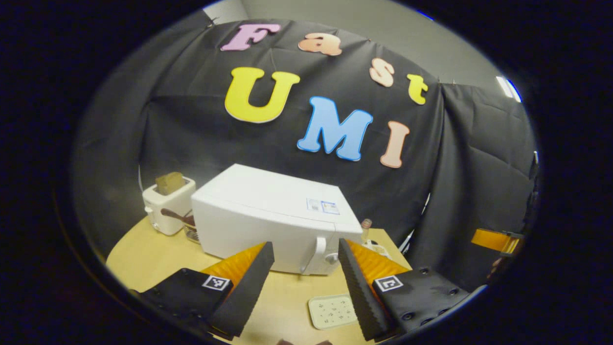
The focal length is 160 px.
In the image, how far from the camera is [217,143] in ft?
2.26

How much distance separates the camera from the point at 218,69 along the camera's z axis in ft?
1.85

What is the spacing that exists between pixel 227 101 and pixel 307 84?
0.42 meters

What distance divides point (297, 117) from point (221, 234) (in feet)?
2.16

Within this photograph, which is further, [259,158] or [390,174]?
[390,174]

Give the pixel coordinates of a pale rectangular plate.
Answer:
[333,310]

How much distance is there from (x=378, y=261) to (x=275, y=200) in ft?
1.10

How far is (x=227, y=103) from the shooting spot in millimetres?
639

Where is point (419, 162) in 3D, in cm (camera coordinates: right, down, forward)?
(80.4, -8.8, 90.1)

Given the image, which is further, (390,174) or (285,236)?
(390,174)

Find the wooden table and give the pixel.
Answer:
(154, 250)

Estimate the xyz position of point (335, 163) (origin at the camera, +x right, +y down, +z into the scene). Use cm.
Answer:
(15.4, -5.7, 82.3)

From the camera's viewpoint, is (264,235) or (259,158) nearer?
(264,235)

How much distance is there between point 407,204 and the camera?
0.95 metres

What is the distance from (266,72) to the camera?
2.087 ft

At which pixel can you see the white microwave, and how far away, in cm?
(257, 212), 32.5 cm

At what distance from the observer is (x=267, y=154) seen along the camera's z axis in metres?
0.76

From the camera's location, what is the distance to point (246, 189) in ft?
1.36

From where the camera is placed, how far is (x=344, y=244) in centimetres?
12.9

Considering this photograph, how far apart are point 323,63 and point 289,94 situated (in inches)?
11.95

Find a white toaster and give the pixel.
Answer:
(168, 203)
